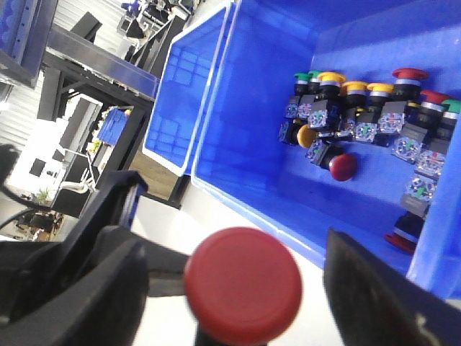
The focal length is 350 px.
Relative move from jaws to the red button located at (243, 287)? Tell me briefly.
Shift 2 mm to the right, 2 mm down and 10 mm back.
